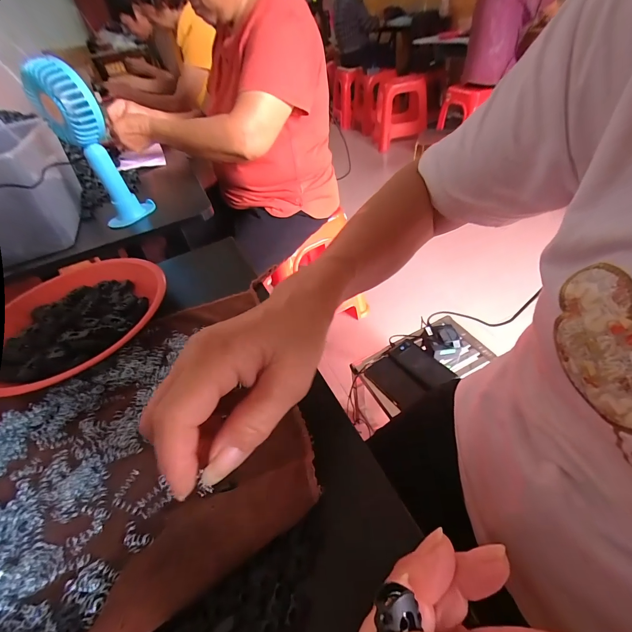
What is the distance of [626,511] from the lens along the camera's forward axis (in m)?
0.196

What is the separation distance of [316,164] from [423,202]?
25.72 inches

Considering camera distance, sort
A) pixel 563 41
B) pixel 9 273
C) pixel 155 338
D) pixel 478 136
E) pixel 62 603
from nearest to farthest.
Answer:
pixel 62 603 < pixel 563 41 < pixel 478 136 < pixel 155 338 < pixel 9 273

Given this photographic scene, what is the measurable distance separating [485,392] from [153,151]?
0.916m

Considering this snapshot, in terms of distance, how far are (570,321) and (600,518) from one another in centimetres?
13.3

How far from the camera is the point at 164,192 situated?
2.360ft

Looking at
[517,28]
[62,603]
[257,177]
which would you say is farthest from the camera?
[517,28]

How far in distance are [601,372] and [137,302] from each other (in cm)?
40.5

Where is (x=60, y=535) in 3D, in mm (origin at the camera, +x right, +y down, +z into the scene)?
(-162, 139, 198)

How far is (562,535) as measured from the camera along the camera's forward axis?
22.1 cm

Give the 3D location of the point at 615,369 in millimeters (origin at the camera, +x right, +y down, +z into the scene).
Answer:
(173, 31, 180)

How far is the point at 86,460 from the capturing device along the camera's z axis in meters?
0.230

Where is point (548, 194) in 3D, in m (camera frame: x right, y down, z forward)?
(0.178, -0.093, 0.239)

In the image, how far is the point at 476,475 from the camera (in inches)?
11.64

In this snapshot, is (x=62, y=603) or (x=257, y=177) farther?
(x=257, y=177)

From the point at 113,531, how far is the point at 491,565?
0.699 feet

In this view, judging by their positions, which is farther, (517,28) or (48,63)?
(517,28)

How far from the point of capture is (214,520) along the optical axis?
181mm

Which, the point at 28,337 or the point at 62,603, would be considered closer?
the point at 62,603

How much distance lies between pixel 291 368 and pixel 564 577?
0.244 metres

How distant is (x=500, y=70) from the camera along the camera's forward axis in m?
1.837

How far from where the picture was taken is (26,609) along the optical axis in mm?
171

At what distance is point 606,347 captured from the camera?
183 mm
